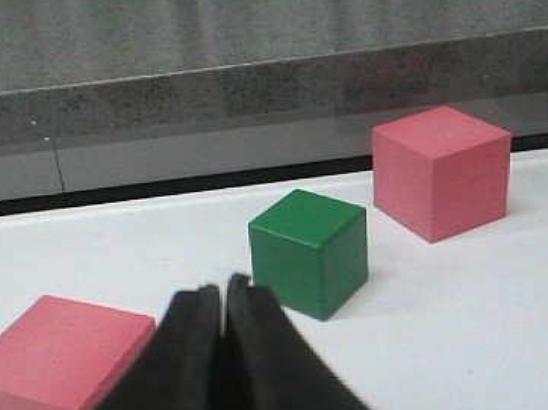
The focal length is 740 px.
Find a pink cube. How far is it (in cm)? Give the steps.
Pixel: (439, 159)
Endpoints: (374, 173), (507, 173)
Size in pixels = 507 - 374 = 133 px
Physical size: about 8.2 cm
Distance from the camera = focal length * physical size / size in pixels = 740 * 8.2 / 133 = 45.6 cm
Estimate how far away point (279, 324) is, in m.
0.10
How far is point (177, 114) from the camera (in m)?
0.53
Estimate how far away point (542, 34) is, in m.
0.52
